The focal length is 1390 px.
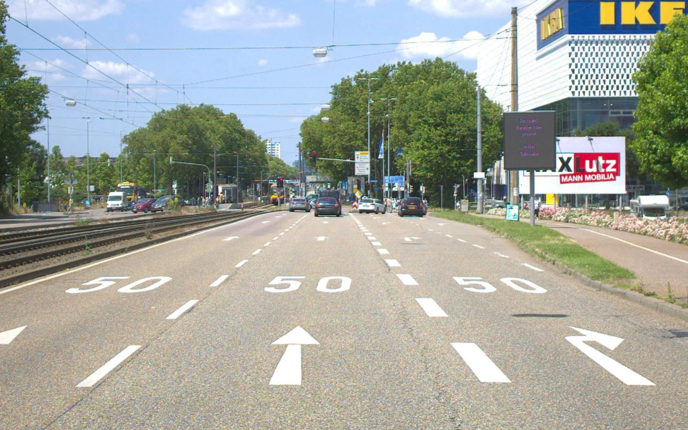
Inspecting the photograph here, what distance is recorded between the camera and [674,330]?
642 inches

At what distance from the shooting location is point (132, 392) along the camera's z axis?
11125 millimetres

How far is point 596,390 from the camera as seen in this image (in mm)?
11340

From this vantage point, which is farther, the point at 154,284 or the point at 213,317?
the point at 154,284

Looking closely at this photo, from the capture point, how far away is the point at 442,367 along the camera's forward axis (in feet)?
42.0

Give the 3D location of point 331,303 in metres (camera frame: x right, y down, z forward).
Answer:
(-0.18, 1.26, 20.01)

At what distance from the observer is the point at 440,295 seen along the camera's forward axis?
21.2 meters

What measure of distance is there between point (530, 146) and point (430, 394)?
180 feet

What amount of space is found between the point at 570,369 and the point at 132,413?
4.47 meters

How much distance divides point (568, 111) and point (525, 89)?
10721mm

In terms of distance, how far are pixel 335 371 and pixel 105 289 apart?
11.4 m

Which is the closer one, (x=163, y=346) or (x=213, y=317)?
(x=163, y=346)

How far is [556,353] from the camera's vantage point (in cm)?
1387

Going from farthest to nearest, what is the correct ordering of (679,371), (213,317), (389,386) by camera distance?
(213,317) > (679,371) > (389,386)

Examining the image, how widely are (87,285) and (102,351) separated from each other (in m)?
10.1

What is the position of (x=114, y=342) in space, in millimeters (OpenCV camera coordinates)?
(-2451, 1356, 14816)

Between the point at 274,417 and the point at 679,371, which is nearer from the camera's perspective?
the point at 274,417

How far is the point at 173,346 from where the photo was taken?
14385 mm

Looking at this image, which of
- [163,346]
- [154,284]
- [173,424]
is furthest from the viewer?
[154,284]

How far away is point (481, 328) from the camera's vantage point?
16457 mm

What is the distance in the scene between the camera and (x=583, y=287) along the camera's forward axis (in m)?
23.8

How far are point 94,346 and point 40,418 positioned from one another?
4659mm

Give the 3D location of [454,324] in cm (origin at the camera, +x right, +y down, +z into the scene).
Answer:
(134, 132, 1686)
